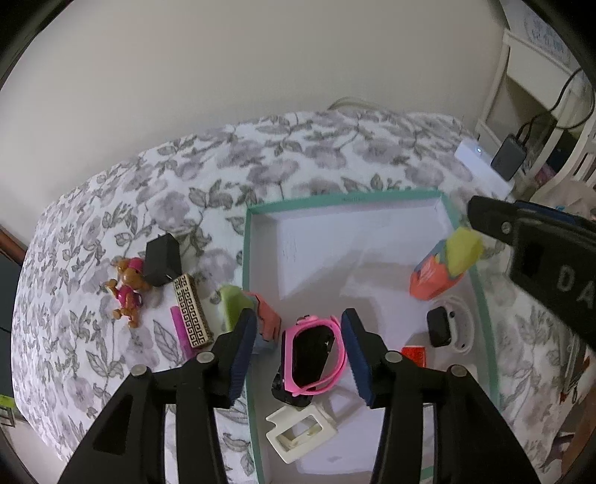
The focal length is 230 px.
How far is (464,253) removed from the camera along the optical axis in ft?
0.406

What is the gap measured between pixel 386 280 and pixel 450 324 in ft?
0.258

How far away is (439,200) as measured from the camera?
0.234 meters

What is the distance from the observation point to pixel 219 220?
27.0cm

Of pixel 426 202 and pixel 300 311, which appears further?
pixel 426 202

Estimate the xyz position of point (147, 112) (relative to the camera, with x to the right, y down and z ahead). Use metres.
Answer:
(-0.308, -0.295, 0.329)

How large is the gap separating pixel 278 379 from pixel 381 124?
1.324 ft

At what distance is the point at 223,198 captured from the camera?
0.930 ft

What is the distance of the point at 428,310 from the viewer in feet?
0.645

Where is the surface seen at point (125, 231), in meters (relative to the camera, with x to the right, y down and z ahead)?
(-0.268, -0.038, 0.285)

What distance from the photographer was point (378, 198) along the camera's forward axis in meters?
0.237

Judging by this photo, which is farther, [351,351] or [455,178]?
[455,178]

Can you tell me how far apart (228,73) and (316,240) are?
346 millimetres

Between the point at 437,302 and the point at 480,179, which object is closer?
the point at 437,302

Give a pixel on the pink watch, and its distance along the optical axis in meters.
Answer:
(314, 357), 0.168 meters

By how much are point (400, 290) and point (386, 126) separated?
0.291 meters

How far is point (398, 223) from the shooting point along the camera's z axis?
0.241 m

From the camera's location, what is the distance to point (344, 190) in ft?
0.892
